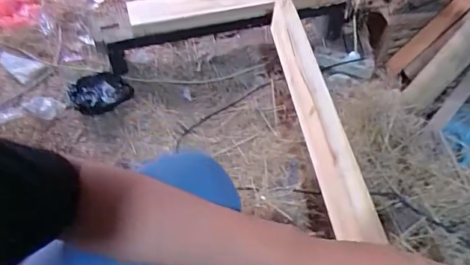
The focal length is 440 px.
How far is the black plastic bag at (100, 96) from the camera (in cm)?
129.4
